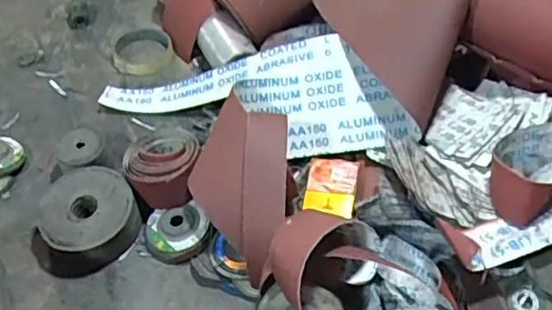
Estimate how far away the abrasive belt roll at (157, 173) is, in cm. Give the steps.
Edge pixels: (163, 129), (163, 209)
Physical size ≈ 9.4 cm
Size in pixels = 209 − 129 = 80 px
Focal length ≈ 580 px
Distance = focal length × physical size ÷ size in pixels = 580 × 9.4 ÷ 80 = 68.2 cm
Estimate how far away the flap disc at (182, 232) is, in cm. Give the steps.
Edge pixels: (144, 231), (212, 231)
Physical size ≈ 7.6 cm
Size in pixels = 212 − 144 = 68 px
Distance = focal length × physical size ÷ size in pixels = 580 × 7.6 ÷ 68 = 64.8 cm
